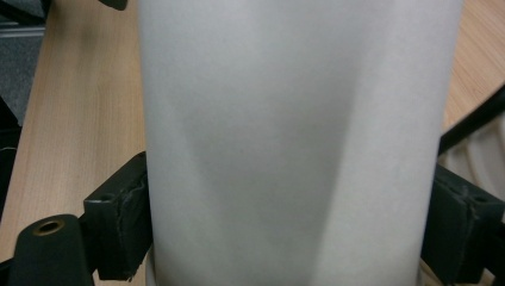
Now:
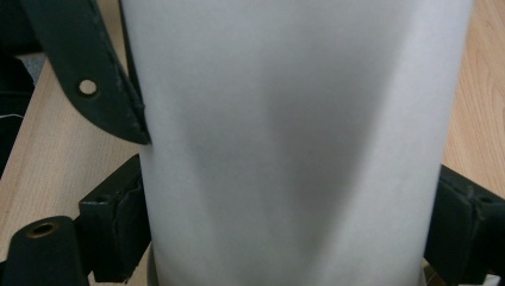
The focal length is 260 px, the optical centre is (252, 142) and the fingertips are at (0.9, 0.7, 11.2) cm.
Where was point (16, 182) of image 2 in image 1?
[24, 179]
